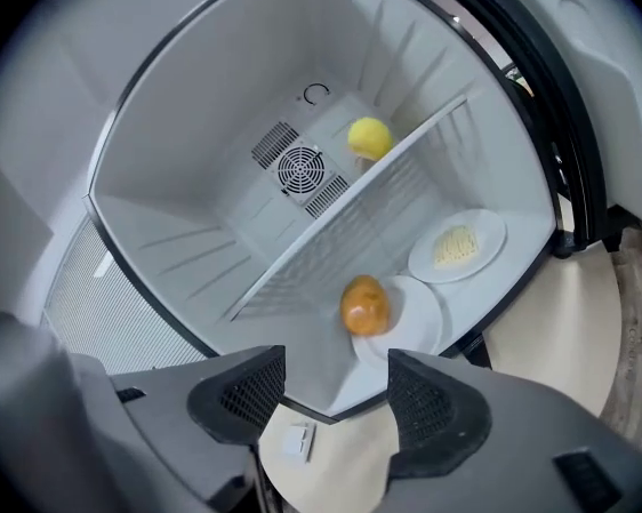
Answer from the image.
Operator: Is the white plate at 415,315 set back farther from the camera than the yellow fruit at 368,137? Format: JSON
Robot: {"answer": true}
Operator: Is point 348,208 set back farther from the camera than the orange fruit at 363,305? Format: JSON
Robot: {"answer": true}
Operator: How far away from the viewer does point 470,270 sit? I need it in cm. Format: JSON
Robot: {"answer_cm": 15.6}
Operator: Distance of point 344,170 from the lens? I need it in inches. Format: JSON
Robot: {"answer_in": 10.9}
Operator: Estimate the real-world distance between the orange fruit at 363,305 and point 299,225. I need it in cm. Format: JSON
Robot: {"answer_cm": 18.2}
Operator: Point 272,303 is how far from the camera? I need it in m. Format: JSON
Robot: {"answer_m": 0.257}
